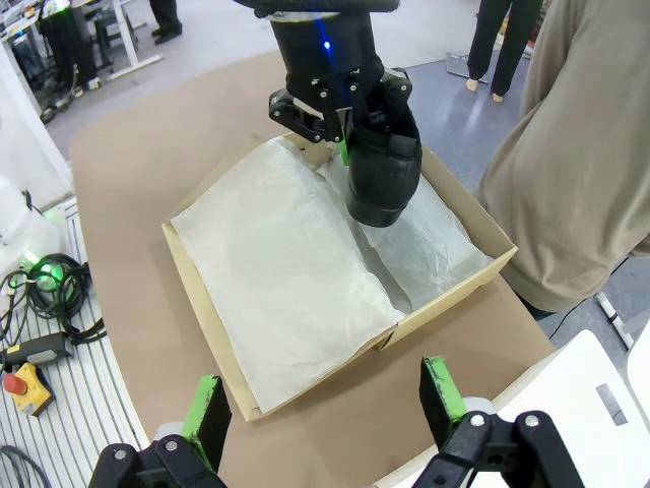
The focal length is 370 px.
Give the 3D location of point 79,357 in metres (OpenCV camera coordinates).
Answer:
(-0.451, 0.192, 0.582)

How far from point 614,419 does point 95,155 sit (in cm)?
110.9

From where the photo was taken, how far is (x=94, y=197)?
681 millimetres

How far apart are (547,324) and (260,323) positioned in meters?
1.269

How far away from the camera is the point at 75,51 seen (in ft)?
6.525

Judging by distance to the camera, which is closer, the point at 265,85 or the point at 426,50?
the point at 265,85

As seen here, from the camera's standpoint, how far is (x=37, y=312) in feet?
1.951

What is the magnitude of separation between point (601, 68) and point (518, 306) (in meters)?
0.365

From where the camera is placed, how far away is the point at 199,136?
71.6 cm

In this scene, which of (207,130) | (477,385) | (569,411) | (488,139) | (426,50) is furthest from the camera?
(426,50)

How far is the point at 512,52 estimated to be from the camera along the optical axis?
1574 millimetres

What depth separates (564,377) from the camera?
1.139ft

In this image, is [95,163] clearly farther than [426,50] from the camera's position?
No

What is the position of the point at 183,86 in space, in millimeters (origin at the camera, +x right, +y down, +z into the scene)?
(-338, -420, 819)

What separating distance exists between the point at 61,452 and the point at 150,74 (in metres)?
2.478

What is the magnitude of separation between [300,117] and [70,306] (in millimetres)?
613

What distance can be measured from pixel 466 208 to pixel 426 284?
0.418 feet

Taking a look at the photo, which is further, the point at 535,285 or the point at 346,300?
the point at 535,285

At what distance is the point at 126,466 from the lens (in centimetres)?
7.5

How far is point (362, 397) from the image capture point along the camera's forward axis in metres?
0.454

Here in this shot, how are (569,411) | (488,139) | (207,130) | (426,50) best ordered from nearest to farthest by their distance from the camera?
(569,411), (207,130), (488,139), (426,50)

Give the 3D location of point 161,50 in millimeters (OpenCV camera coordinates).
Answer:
(-1207, -1578, 2380)

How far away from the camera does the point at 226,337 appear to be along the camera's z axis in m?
0.509
